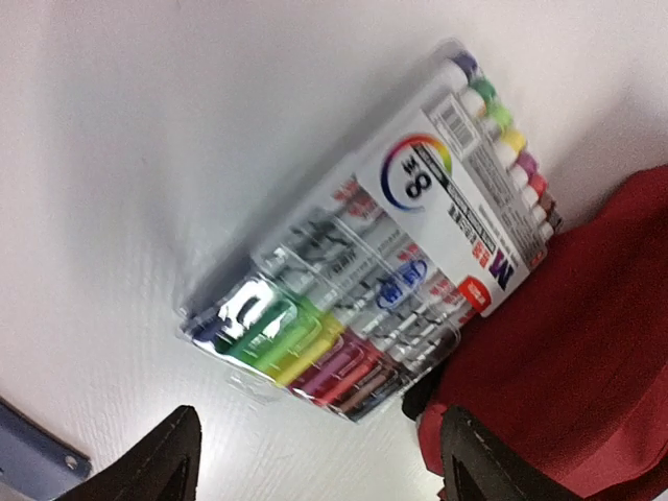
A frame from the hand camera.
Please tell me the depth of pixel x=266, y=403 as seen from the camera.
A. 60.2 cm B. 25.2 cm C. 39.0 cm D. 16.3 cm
D
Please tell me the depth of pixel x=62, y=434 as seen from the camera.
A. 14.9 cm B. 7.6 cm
A
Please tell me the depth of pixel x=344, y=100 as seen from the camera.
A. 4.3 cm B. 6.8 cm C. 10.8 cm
C
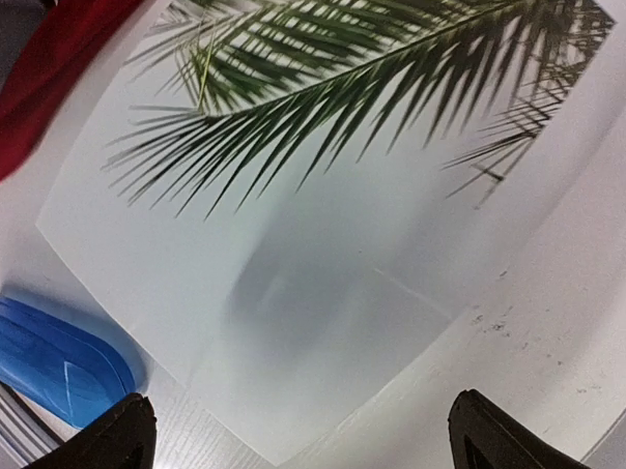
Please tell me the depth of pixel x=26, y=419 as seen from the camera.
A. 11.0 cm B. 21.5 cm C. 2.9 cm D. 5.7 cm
B
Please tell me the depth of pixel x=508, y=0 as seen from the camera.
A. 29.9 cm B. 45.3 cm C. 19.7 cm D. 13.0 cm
D
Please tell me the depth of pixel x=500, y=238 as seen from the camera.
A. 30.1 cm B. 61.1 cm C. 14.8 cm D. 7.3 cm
C
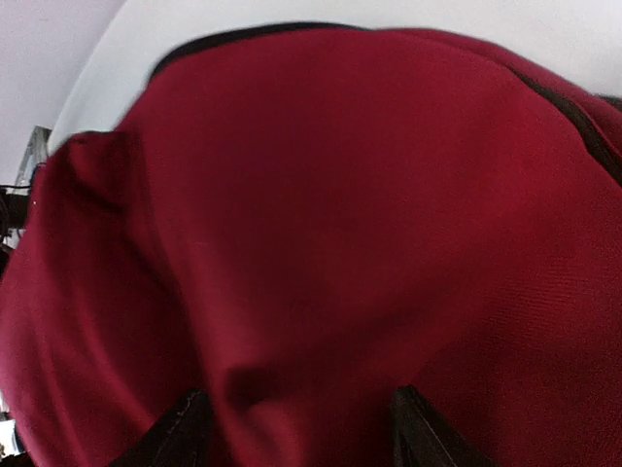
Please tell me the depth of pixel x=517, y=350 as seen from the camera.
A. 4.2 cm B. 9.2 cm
B
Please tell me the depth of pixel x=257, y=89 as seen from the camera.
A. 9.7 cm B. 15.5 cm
B
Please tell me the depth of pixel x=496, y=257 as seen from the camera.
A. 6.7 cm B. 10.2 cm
B
